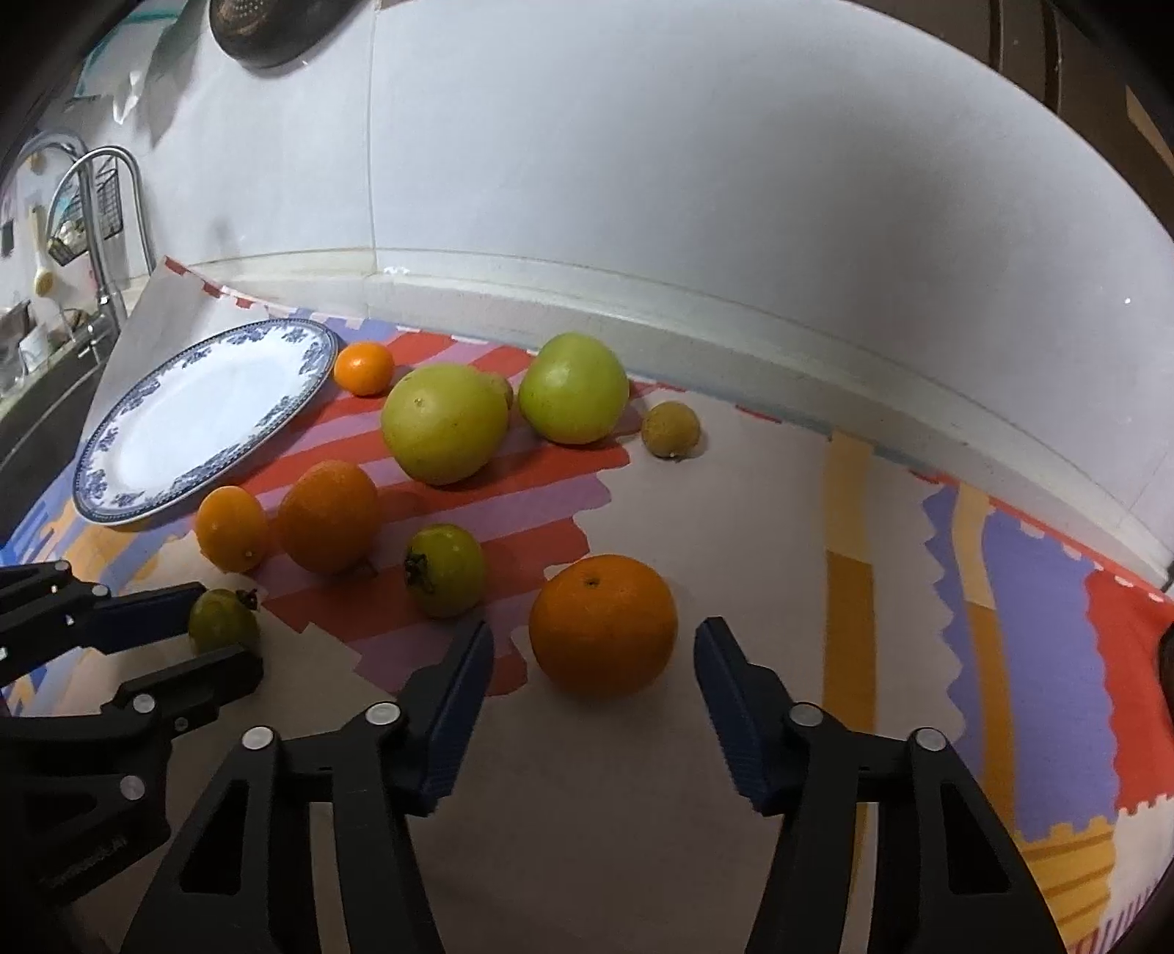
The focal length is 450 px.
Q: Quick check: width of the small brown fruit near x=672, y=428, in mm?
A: That'd be about 28 mm.
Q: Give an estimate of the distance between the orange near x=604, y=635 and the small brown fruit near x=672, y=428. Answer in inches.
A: They're about 4.5 in apart.
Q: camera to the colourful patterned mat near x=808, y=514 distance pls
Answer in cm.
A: Approximately 19.2 cm.
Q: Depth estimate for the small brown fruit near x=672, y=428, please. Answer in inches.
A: Its depth is about 7.8 in.
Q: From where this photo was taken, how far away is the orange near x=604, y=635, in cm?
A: Around 11.2 cm.
